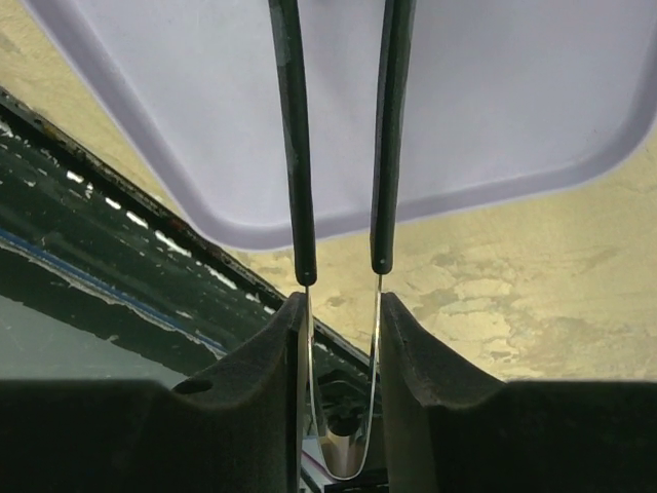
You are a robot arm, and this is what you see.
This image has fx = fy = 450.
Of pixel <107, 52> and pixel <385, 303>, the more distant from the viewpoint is pixel <107, 52>.
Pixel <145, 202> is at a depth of 9.1 in.
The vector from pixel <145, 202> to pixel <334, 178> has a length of 3.8 in.
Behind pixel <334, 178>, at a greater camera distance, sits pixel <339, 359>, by 6.4 in.
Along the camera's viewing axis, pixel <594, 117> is 7.8 in out.
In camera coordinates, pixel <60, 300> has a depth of 10.9 in.
